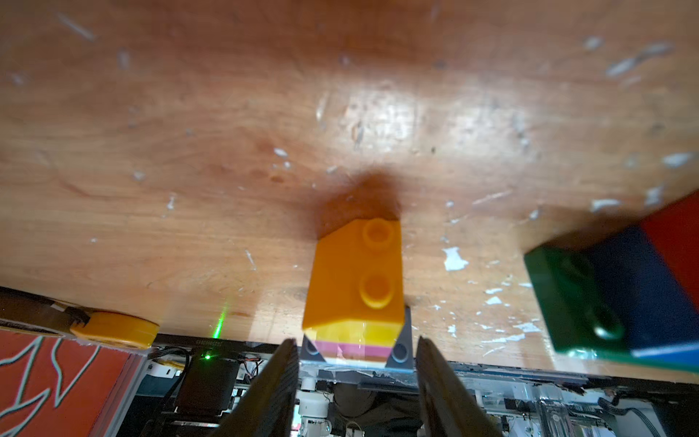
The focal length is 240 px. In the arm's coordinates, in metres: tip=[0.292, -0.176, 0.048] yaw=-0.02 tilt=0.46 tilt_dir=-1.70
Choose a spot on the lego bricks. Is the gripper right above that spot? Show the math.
Lego bricks: at (355, 280)
Going straight down, the gripper lands at: (357, 266)
Gap right in the image ≈ 0.000 m
Gap up in the image ≈ 0.040 m (measured in the arm's xy plane; from this camera angle, the point appears below the landing spot)
Image right, in the arm's axes = (cos(yaw), sin(yaw)) = (cos(-0.02), sin(-0.02)) = (1.000, -0.020)
Image up, in the arm's axes = (-sin(yaw), cos(yaw)) = (0.020, 1.000)
Move = gap right × image right + gap up × image up = 0.000 × (1.000, -0.020) + 0.040 × (0.020, 1.000) = (0.001, 0.040) m
Target = tip + move = (0.292, -0.176) + (0.001, 0.040) = (0.293, -0.136) m
Distance to move = √(0.001² + 0.040²) = 0.040 m
Lined up (within 0.02 m)? 0.040 ≥ 0.02, so no
